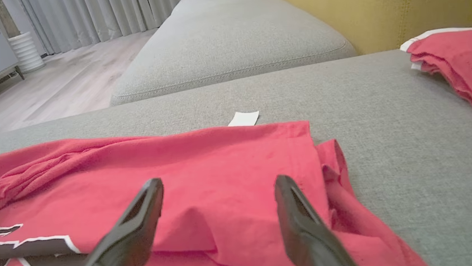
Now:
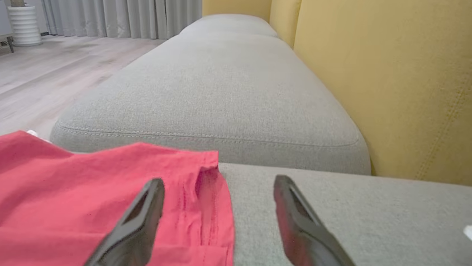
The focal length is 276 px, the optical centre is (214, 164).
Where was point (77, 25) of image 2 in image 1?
[70, 39]
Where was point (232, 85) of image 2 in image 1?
[235, 33]
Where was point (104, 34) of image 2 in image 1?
[97, 40]
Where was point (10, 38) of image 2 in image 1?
[17, 68]
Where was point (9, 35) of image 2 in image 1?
[16, 64]
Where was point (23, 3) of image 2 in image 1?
[18, 31]
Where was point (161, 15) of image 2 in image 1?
[145, 7]
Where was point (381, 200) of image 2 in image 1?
[356, 59]
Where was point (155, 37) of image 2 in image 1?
[145, 29]
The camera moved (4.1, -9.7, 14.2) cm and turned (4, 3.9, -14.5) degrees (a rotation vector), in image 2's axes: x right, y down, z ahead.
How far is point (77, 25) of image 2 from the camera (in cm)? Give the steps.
Same point in image 1: (70, 39)
Lens distortion: small
With the camera's turn undone = (70, 39) rotated by (-4, -3.9, 14.5) degrees = (85, 24)
Disparity in x = 85 − 77 = 8 px, too small to triangulate
Estimated depth ≈ 332.2 cm
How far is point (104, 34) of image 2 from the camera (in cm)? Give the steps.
Same point in image 1: (97, 40)
Lens distortion: small
With the camera's turn undone = (97, 40) rotated by (-4, -3.9, 14.5) degrees = (111, 32)
Disparity in x = 111 − 104 = 7 px, too small to triangulate
Estimated depth ≈ 336.6 cm
